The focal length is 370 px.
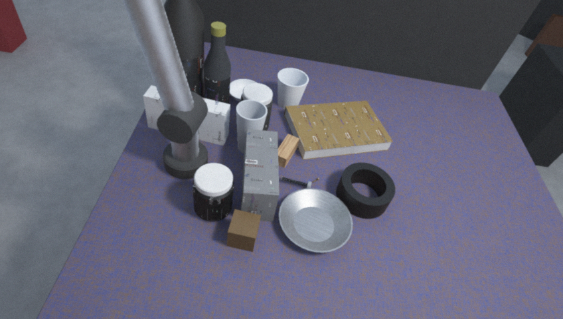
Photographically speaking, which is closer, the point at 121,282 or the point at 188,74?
the point at 121,282

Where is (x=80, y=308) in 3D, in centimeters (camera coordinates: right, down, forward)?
(-31.1, 23.1, 57.1)

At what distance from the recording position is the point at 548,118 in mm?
1892

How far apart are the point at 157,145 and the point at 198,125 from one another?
0.594ft

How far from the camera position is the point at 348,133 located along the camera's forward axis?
894 mm

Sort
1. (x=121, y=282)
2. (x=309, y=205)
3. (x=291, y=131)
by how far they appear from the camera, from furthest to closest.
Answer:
1. (x=291, y=131)
2. (x=309, y=205)
3. (x=121, y=282)

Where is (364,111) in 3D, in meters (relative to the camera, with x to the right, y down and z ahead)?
(0.218, -0.126, 0.963)

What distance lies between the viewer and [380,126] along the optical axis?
0.930 m

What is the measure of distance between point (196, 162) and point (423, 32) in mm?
843

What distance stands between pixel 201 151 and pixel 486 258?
0.625 meters

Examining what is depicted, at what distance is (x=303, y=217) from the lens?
2.433 feet

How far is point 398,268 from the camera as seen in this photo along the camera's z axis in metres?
0.701

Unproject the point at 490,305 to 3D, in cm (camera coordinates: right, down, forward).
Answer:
(38.5, 26.8, 67.7)

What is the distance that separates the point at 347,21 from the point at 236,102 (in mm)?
469

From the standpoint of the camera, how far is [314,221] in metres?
0.739

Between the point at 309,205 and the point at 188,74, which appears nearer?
the point at 309,205

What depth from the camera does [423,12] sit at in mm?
1110

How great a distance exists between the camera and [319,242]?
70.6 centimetres

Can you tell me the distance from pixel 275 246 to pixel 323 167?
23.9 cm

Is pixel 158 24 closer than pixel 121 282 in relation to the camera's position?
Yes

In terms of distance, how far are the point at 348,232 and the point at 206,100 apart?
1.340 feet

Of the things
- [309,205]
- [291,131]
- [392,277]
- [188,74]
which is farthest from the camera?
[291,131]

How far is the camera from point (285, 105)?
0.956 meters
